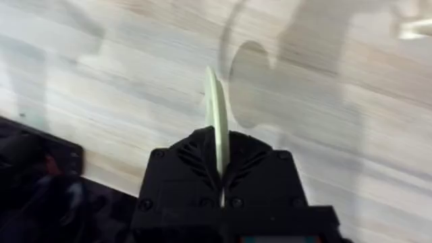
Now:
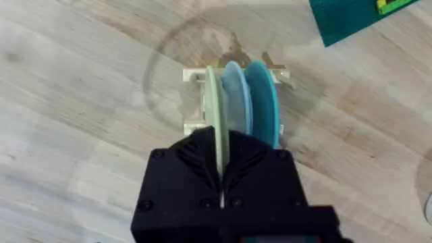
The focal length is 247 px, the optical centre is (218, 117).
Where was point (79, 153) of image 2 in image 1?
[267, 83]
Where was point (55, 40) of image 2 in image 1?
out of view
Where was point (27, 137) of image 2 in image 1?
[218, 72]
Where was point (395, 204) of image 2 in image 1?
out of view
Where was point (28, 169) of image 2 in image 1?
hidden
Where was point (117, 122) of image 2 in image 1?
[310, 40]
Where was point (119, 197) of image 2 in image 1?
[308, 128]
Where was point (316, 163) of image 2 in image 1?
out of view
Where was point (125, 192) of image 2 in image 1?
[314, 122]
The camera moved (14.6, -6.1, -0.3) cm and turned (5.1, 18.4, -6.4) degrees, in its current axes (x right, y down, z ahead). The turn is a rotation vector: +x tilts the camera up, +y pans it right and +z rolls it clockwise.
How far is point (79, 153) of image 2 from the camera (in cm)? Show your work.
Same point in image 1: (267, 83)
Lens distortion: small
Without the rotation = (267, 83) rotated by (-5.1, -18.4, 6.4) degrees = (189, 107)
Parallax in x = 189 − 79 = 110 px
Pixels from centre = 189 − 218 = -29 px
Depth = (focal length × move right − pixels from centre × move ahead) / parallax = (247 × 14.6 − (-29) × (-0.3)) / 110 = (3606.2 − 8.7) / 110 = 3597.5 / 110 = 32.7 cm
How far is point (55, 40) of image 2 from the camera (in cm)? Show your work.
Same point in image 1: out of view, so can't triangulate
Depth ≈ 27.9 cm
